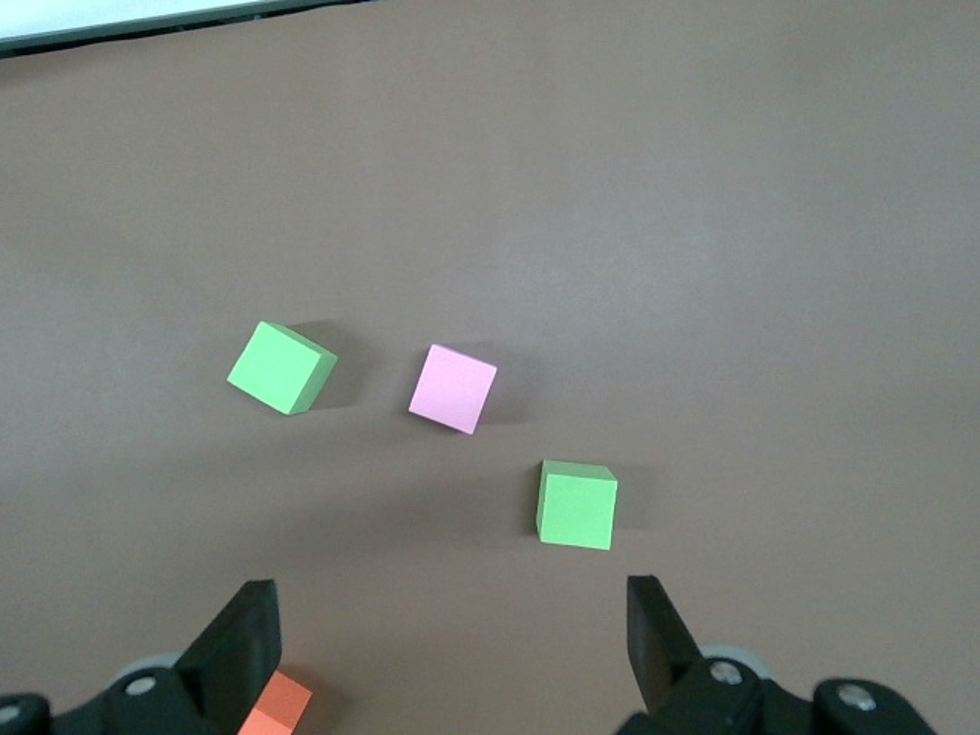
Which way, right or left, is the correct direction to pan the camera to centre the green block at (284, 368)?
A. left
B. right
A

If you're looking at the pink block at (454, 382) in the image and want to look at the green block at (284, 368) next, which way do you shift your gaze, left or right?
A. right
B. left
B

